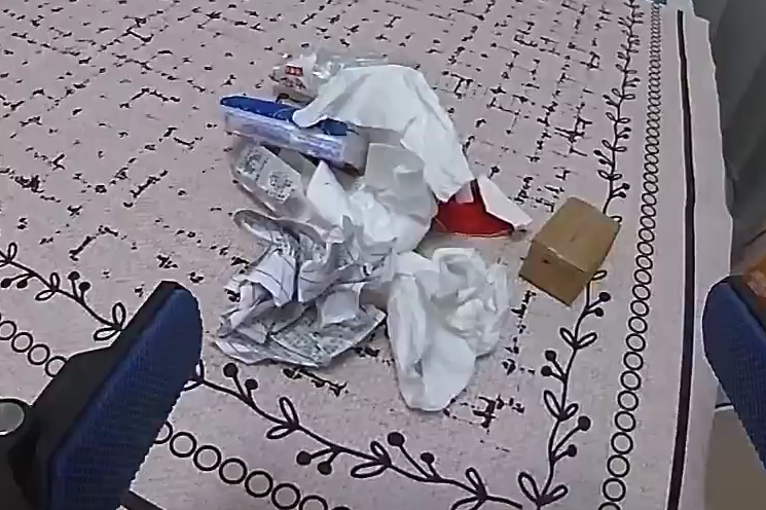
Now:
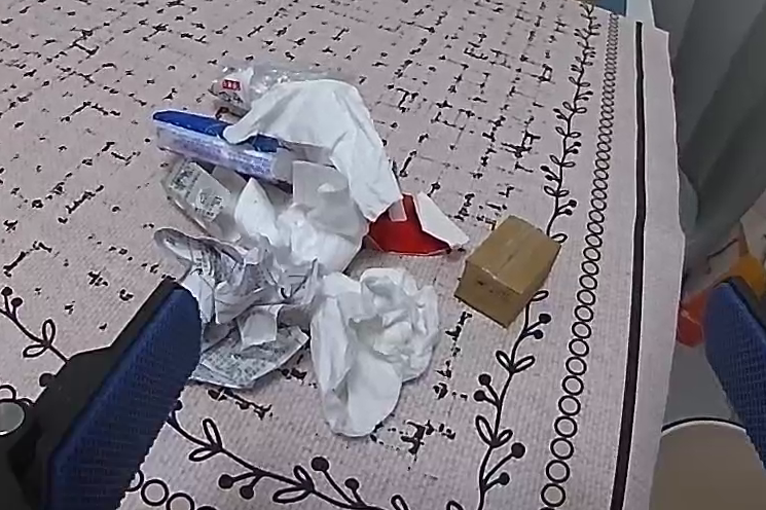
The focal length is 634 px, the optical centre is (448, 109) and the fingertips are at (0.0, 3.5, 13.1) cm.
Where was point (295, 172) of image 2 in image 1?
[370, 154]
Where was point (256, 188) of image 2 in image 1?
[326, 171]
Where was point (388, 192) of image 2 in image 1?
[461, 174]
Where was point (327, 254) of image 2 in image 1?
[399, 234]
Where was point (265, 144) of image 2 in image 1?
[334, 128]
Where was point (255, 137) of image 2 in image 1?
[324, 121]
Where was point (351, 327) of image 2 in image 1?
[431, 303]
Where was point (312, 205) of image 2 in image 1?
[384, 186]
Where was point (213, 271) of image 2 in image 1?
[293, 251]
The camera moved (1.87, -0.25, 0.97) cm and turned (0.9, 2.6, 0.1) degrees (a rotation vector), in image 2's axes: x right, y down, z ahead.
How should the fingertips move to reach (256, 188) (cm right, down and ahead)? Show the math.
Same point in image 1: (326, 171)
Lens distortion: too large to triangulate
Depth ≈ 28.2 cm
Right of the camera ≈ -8.9 cm
Down from the camera ≈ 3.7 cm
From the fingertips = (right, down, depth) - fingertips = (-8.9, 3.7, 28.2) - (0.0, 3.5, 13.1) = (-8.9, 0.2, 15.1) cm
Between the fingers? no
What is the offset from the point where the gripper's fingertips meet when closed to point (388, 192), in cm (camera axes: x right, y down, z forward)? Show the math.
Same point in image 1: (461, 174)
Lens distortion: small
Corrected for the turn = (461, 174) rotated by (-0.9, -2.6, -0.1) degrees = (432, 184)
Parallax in x = 432 - 388 = 44 px
Pixels from centre = 432 - 448 = -16 px
Depth = (focal length · move right - pixels from centre · move ahead) / parallax = (634 · 1.87 - (-16) · 0.97) / 44 = (1185.58 - (-15.52)) / 44 = 1201.1 / 44 = 27.3 cm
Right of the camera = (x - centre x) · depth / focal length = (388 - 448) · 27.3 / 634 = -2.6 cm
Down from the camera = (y - centre y) · depth / focal length = (192 - 109) · 27.3 / 634 = 3.6 cm
From the fingertips = (right, down, depth) - fingertips = (-2.6, 3.6, 27.3) - (0.0, 3.5, 13.1) = (-2.6, 0.1, 14.2) cm
Between the fingers? no
